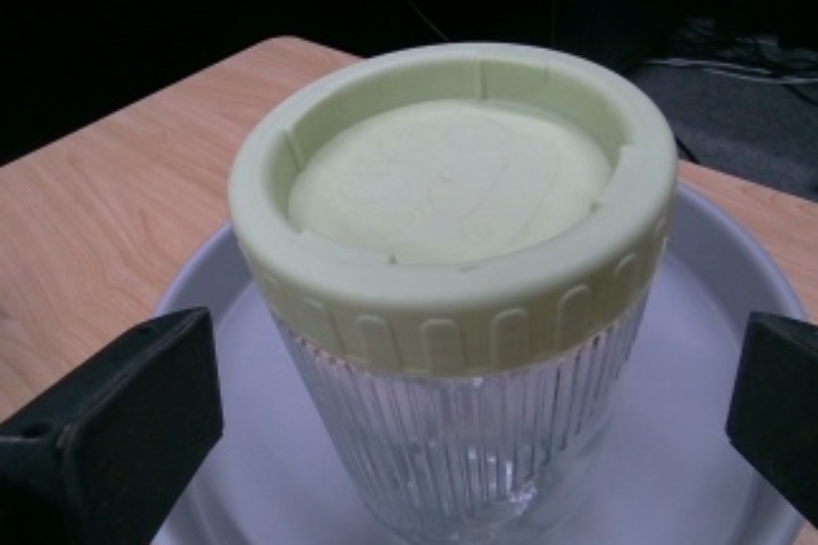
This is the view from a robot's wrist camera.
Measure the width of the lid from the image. Around 69 millimetres, I'd say.
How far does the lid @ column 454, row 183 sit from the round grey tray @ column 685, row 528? Just about 148 millimetres.
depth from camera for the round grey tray Close to 180 millimetres.
